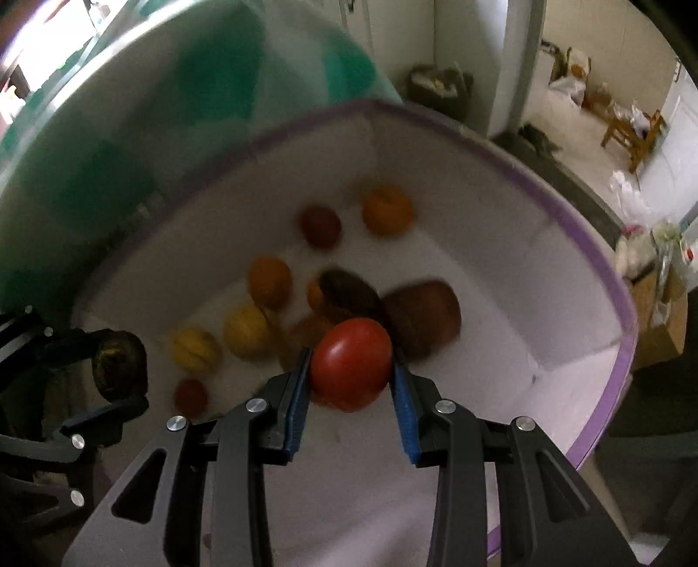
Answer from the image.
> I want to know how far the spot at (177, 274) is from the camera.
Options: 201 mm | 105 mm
201 mm
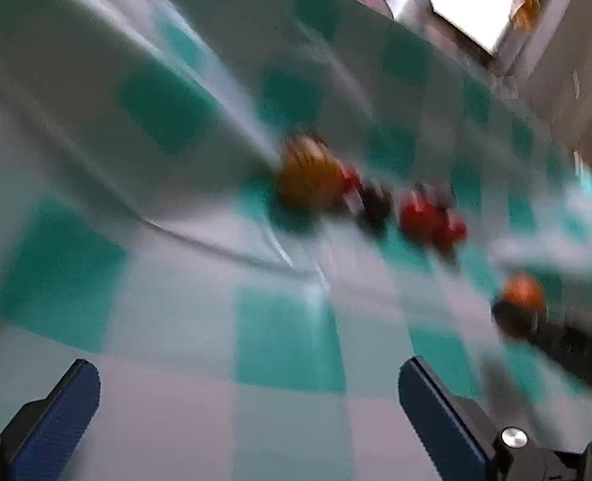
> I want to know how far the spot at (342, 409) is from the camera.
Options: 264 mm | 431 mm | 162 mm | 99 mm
162 mm
